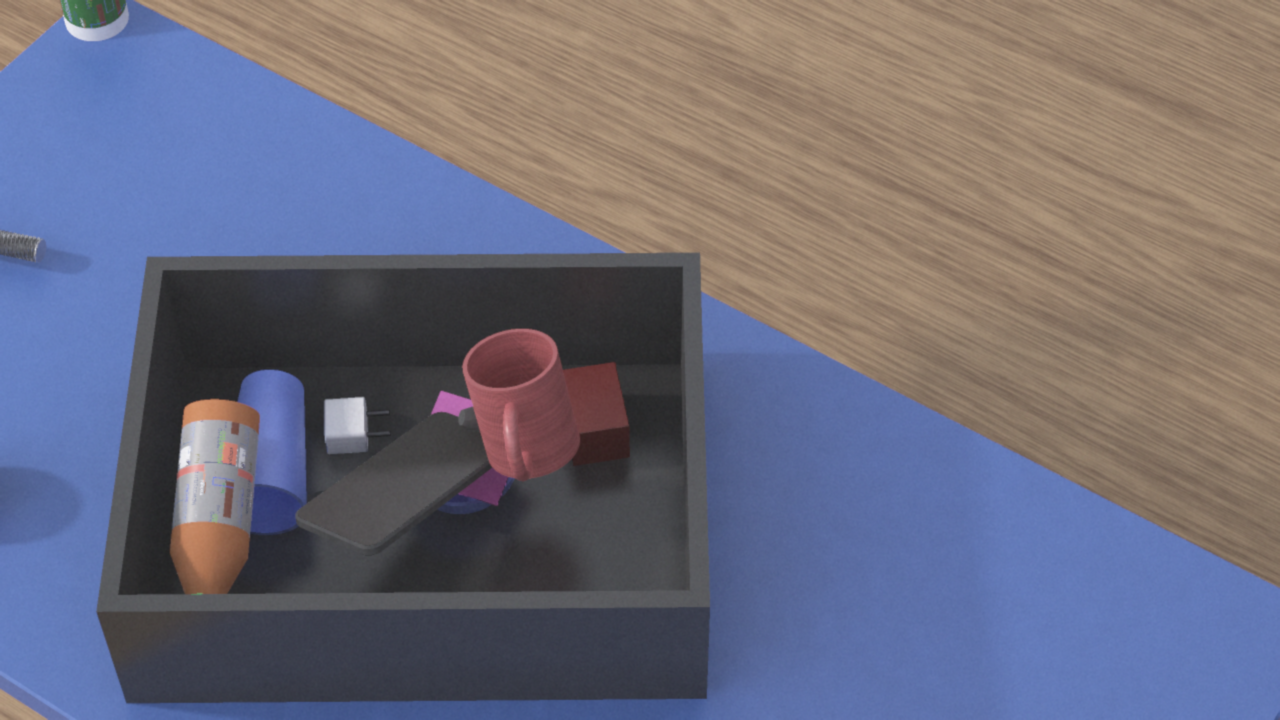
| Distance (the phone seen at (398, 486), the mug seen at (521, 403)) (meters) | 0.11 |
| distant one of pixel (481, 170), the mug seen at (521, 403) | pixel (481, 170) |
| 3D distance between the charger seen at (349, 425) and the cup seen at (277, 450) (meters) | 0.07 |
| the phone seen at (398, 486) z-depth (meters) | 1.75 |
| the cup seen at (277, 450) camera depth (meters) | 1.80 |
| the charger seen at (349, 425) z-depth (meters) | 1.86 |
| camera-nearest of pixel (795, 328) and pixel (136, 482) | pixel (136, 482) |
| Euclidean pixel (611, 239)–pixel (795, 328) (meters) | 0.24 |
